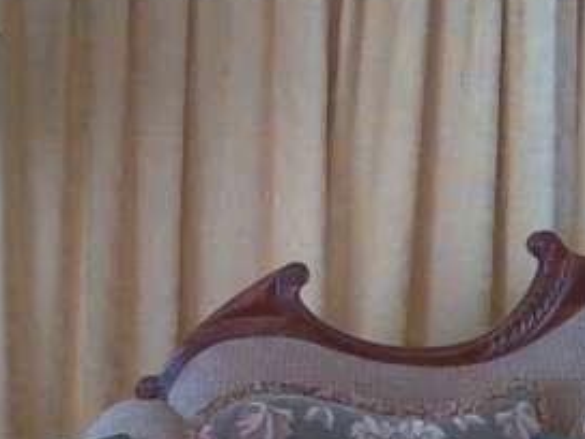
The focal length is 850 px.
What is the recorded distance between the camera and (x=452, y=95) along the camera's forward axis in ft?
7.748

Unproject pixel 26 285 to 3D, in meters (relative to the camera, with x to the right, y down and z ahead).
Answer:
(-0.741, 0.184, 2.355)

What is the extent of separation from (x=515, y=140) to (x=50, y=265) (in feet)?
4.375

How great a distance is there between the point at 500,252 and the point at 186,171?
2.946 ft

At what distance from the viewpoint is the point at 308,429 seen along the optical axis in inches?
61.71

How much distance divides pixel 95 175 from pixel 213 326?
72.9cm

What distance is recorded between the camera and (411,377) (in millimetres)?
1790

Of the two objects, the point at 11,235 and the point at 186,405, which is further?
the point at 11,235

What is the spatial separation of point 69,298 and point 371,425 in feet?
3.633

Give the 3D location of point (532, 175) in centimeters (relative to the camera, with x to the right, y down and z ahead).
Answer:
(65.5, -11.9, 233.1)

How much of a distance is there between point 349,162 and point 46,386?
3.484 feet

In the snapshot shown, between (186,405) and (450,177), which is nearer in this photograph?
(186,405)

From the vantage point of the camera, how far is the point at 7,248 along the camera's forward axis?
233.8 centimetres

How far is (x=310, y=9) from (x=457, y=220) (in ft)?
2.312

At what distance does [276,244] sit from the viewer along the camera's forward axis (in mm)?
2376

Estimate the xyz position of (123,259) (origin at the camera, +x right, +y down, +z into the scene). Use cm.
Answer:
(-47.3, 11.3, 237.2)

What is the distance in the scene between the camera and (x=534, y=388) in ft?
5.594

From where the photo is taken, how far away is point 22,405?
92.53 inches

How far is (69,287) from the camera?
237.6 centimetres

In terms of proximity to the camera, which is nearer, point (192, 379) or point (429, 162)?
point (192, 379)

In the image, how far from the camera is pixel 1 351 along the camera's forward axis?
7.618 feet
